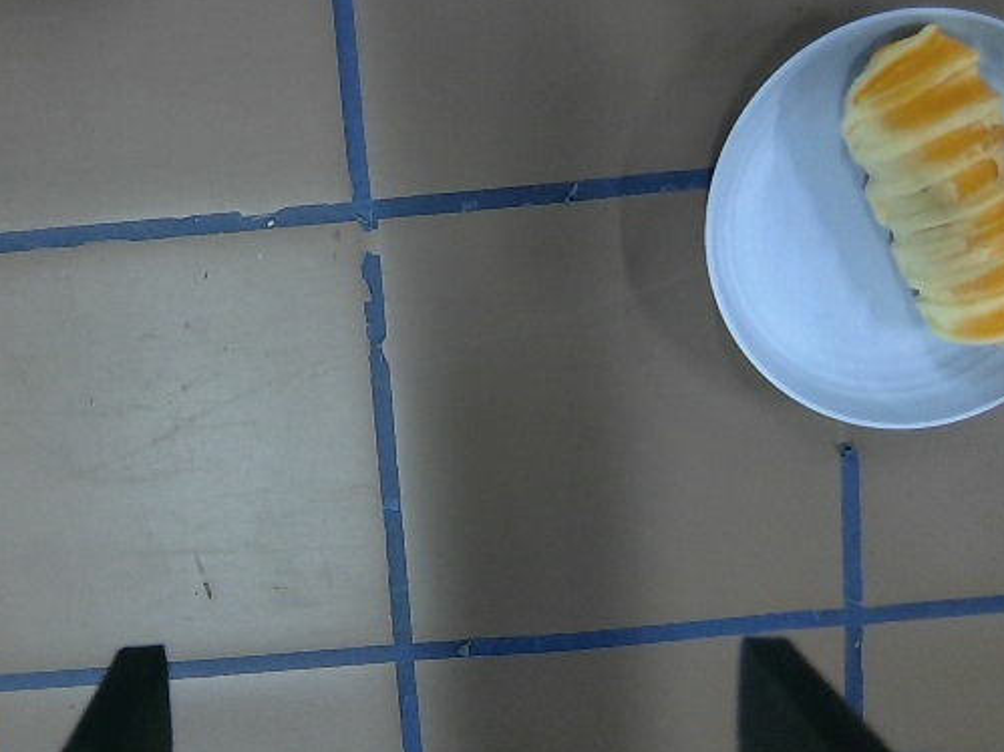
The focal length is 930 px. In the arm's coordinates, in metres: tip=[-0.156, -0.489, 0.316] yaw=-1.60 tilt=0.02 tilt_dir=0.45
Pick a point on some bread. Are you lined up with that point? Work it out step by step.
Bread: pixel (924, 125)
Spot straight below the gripper: (407, 378)
Gap right in the image ≈ 0.233 m
Gap up in the image ≈ 0.118 m
Image right, in the arm's axes = (cos(yaw), sin(yaw)) = (cos(-1.60), sin(-1.60)) = (-0.029, -1.000)
Image up, in the arm's axes = (-sin(yaw), cos(yaw)) = (1.000, -0.029)
Move = gap right · image right + gap up · image up = 0.233 · (-0.029, -1.000) + 0.118 · (1.000, -0.029) = (0.111, -0.236) m
New position = tip + move = (-0.156, -0.489) + (0.111, -0.236) = (-0.045, -0.725) m
Distance to move = √(0.111² + (-0.236)²) = 0.261 m
Lined up (within 0.02 m)? 0.261 ≥ 0.02, so no
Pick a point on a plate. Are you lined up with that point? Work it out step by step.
Plate: pixel (807, 286)
Spot straight below the gripper: (407, 378)
Gap right in the image ≈ 0.203 m
Gap up in the image ≈ 0.044 m
Image right, in the arm's axes = (cos(yaw), sin(yaw)) = (cos(-1.60), sin(-1.60)) = (-0.029, -1.000)
Image up, in the arm's axes = (-sin(yaw), cos(yaw)) = (1.000, -0.029)
Move = gap right · image right + gap up · image up = 0.203 · (-0.029, -1.000) + 0.044 · (1.000, -0.029) = (0.038, -0.204) m
New position = tip + move = (-0.156, -0.489) + (0.038, -0.204) = (-0.118, -0.693) m
Distance to move = √(0.038² + (-0.204)²) = 0.208 m
Lined up (within 0.02 m)? 0.208 ≥ 0.02, so no
